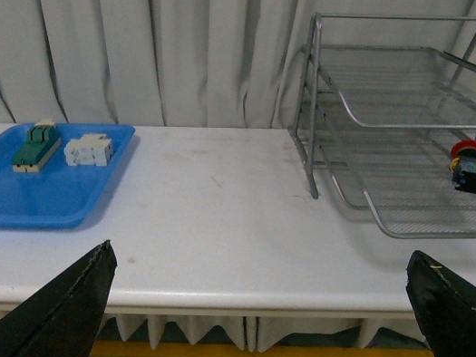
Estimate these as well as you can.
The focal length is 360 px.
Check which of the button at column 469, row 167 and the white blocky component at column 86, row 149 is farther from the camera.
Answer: white blocky component
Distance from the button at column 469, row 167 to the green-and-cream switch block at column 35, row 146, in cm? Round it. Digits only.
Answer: 68
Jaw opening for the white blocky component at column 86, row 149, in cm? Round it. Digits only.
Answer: 8
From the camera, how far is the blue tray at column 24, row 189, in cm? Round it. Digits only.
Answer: 59
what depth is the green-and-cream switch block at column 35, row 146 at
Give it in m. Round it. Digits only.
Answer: 0.66
